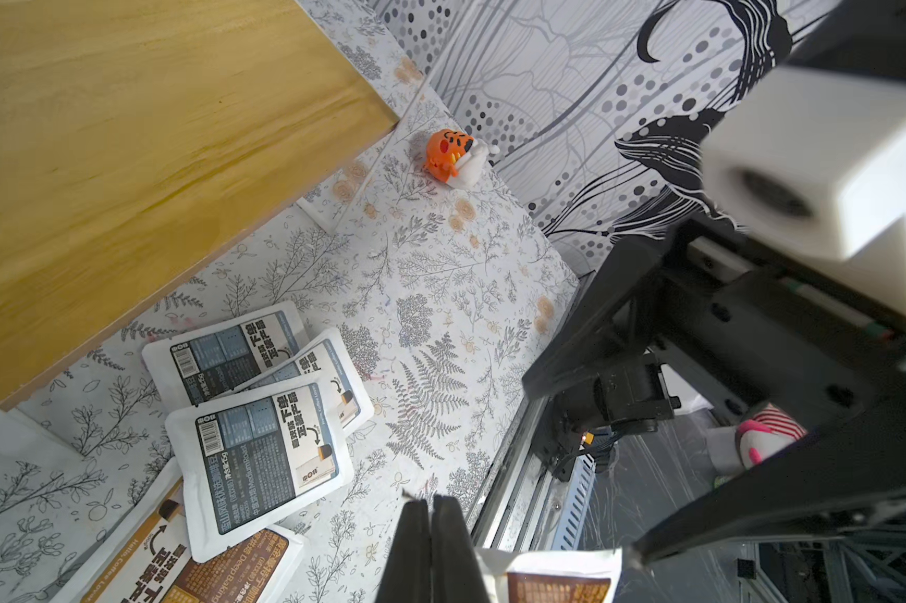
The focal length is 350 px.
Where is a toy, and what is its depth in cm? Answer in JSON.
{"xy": [456, 152], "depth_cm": 51.1}
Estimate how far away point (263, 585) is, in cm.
25.4
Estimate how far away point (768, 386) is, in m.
0.143
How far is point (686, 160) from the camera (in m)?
0.558
